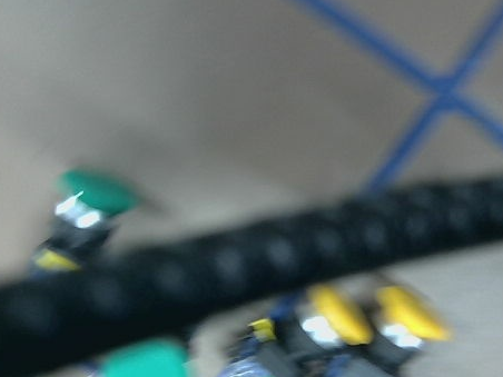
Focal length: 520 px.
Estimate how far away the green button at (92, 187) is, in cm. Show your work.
Real size ≈ 3.7 cm
Opposite edges: (63, 173), (131, 207)
Size in pixels = √((131 − 63)² + (207 − 173)²) = 76 px
Depth = focal length × real size / size in pixels = 520 × 3.7 / 76 = 25.3 cm
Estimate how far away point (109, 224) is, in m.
0.251
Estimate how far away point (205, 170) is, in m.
0.273
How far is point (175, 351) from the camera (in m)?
0.212
